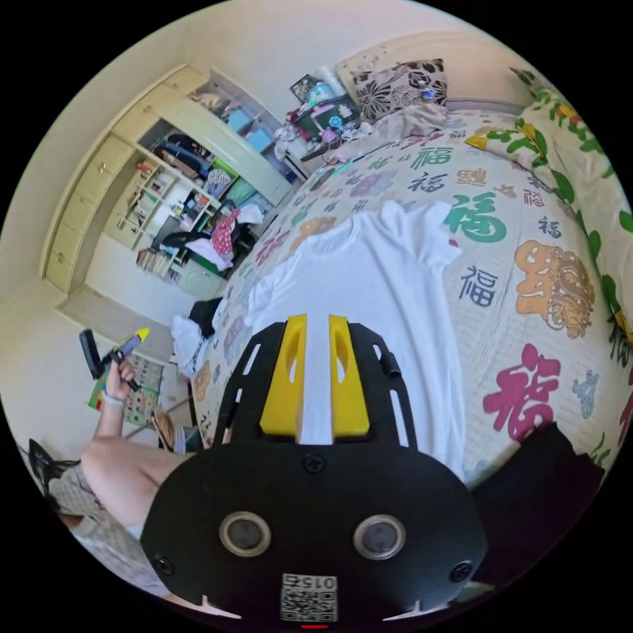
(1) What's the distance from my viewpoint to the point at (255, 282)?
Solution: Seen from the camera, the point at (255, 282) lies at a depth of 28.6 in.
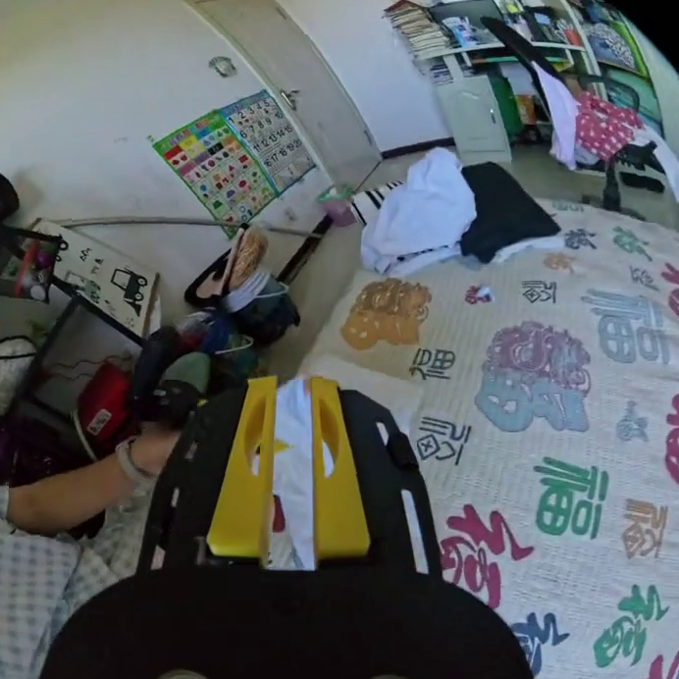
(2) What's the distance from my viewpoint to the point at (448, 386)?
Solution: Seen from the camera, the point at (448, 386) lies at a depth of 16.0 in.
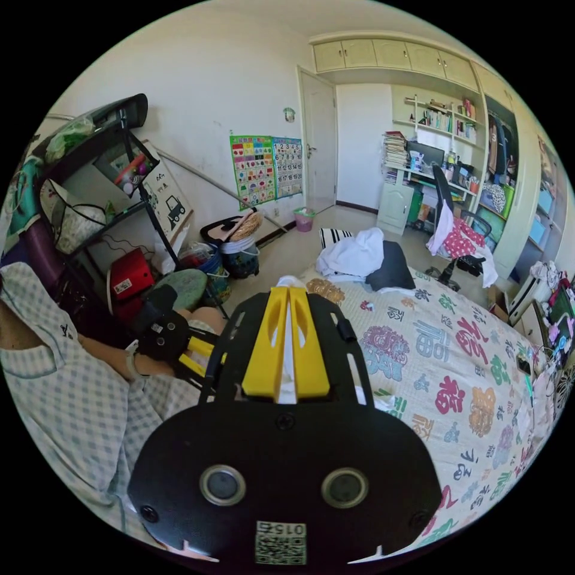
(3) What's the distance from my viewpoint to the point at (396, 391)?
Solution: Seen from the camera, the point at (396, 391) lies at a depth of 14.6 in.
